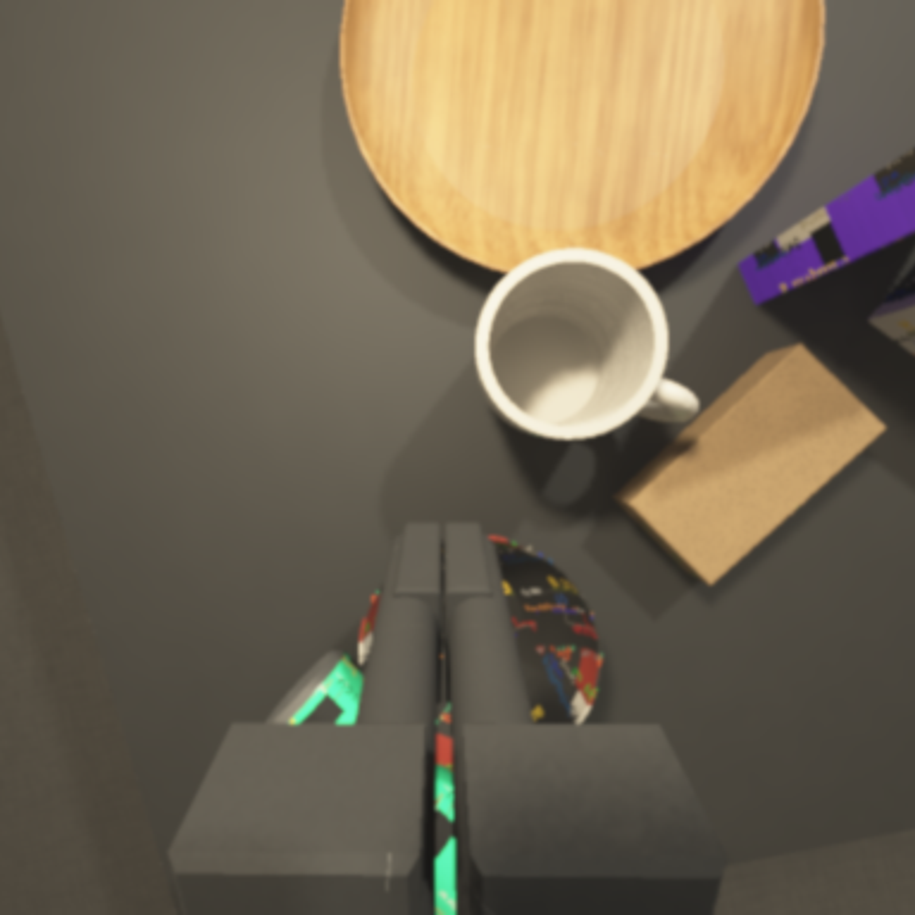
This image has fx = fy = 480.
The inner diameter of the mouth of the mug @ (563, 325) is 6.4 cm.
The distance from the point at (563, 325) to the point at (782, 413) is 11.1 cm.
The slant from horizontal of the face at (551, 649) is 53°.
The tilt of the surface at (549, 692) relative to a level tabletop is 58°.
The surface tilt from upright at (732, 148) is 62°.
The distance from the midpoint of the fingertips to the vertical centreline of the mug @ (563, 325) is 8.3 cm.
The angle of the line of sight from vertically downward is 3°.
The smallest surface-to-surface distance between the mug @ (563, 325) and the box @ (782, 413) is 1.7 cm.
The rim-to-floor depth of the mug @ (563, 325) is 6.9 cm.
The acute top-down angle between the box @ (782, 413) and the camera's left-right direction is 44°.
